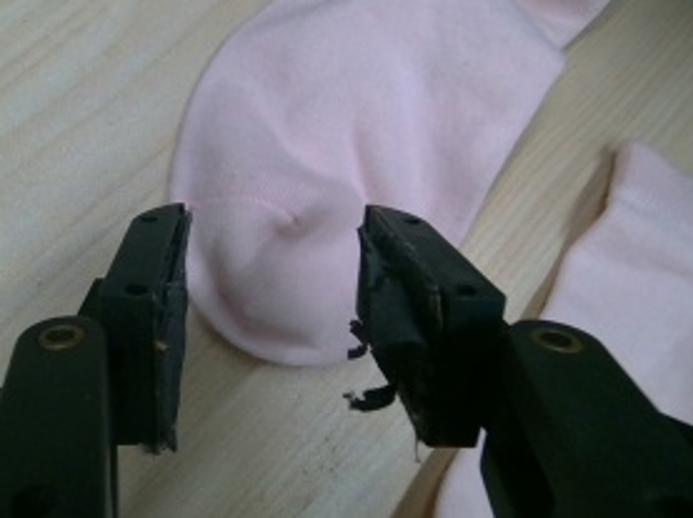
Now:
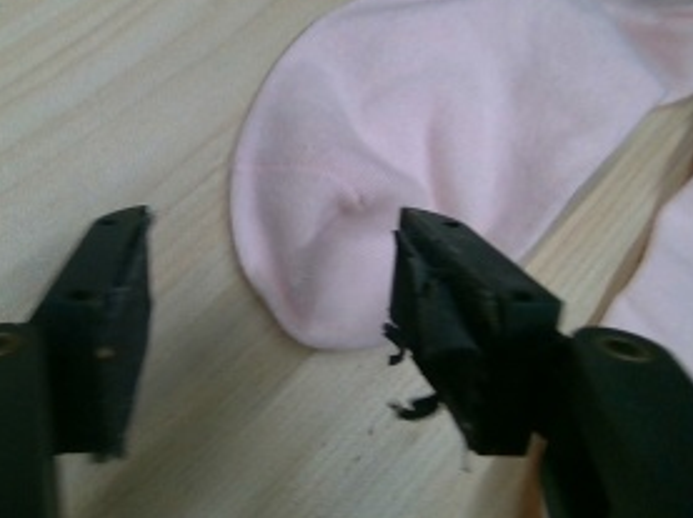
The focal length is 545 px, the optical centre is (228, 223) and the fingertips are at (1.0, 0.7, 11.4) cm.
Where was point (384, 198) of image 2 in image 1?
[317, 214]
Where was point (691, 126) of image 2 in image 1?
[602, 161]
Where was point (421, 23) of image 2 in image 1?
[330, 24]
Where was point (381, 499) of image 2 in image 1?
out of view
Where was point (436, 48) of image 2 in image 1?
[348, 47]
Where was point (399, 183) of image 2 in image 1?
[330, 195]
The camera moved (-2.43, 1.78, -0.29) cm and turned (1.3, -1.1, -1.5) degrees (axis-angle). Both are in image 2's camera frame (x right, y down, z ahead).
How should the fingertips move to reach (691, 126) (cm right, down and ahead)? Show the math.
Match in image 1: (602, 161)
Lens distortion: small
With the camera's turn undone = (602, 161) rotated by (-1.3, 1.1, 1.5) degrees = (618, 183)
Shift in x = 618 - 691 = -73 px
Pixels from centre = 618 - 228 = 390 px
Depth = (focal length * move right - pixels from centre * move ahead) / shift = (545 * (-2.43) - 390 * (-0.29)) / (-73) = (-1324.35 - (-113.1)) / (-73) = -1211.25 / (-73) = 16.6 cm
Right of the camera ~ 14.3 cm
Down from the camera ~ -3.0 cm
Offset = (right, down, depth) - fingertips = (14.3, -3.0, 16.6) - (1.0, 0.7, 11.4) = (13.3, -3.7, 5.2) cm
Would closing now pinch that exact spot? no
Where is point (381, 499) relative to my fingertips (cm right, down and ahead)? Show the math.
Match in image 1: out of view, so can't triangulate
Depth ~ 12.0 cm
Right of the camera = (x - centre x) * depth / focal length = (381 - 228) * 12.0 / 545 = 3.4 cm
Down from the camera = (y - centre y) * depth / focal length = (499 - 223) * 12.0 / 545 = 6.1 cm
Offset = (right, down, depth) - fingertips = (3.4, 6.1, 12.0) - (1.0, 0.7, 11.4) = (2.4, 5.4, 0.6) cm
Would closing now pinch that exact spot? no
